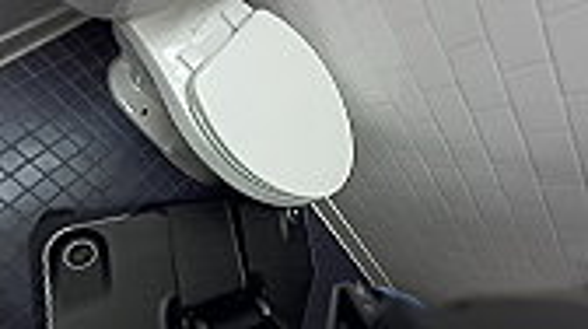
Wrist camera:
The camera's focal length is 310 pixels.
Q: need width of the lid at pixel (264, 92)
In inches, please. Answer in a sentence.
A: I'd put it at 16.2 inches.
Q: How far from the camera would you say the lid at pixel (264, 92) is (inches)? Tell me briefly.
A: Estimated at 26.0 inches.
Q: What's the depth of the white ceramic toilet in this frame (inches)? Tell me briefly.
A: 23.5 inches.
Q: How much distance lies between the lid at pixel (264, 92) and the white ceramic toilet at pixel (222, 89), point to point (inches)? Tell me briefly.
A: 3.9 inches or so.
